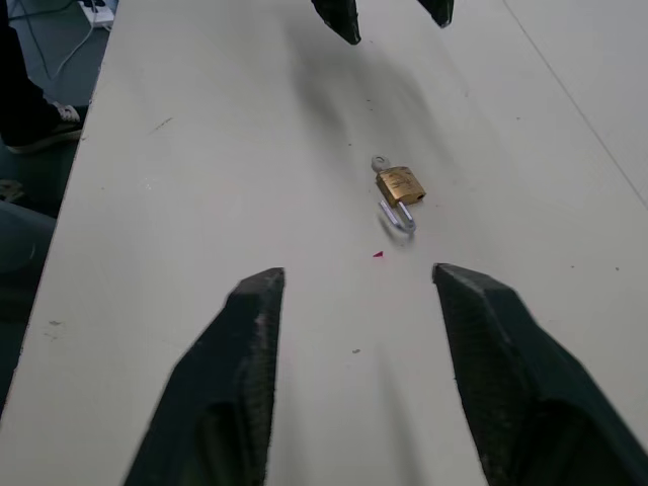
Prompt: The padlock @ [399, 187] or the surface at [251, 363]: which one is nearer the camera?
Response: Should be the surface at [251, 363].

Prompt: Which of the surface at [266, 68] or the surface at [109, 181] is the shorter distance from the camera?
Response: Closer: the surface at [109, 181]

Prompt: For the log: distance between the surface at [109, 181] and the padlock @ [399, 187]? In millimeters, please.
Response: It's about 163 mm.

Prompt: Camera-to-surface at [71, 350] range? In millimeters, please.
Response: Maybe 173 mm.

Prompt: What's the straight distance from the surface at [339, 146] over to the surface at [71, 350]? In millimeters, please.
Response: Approximately 184 mm.

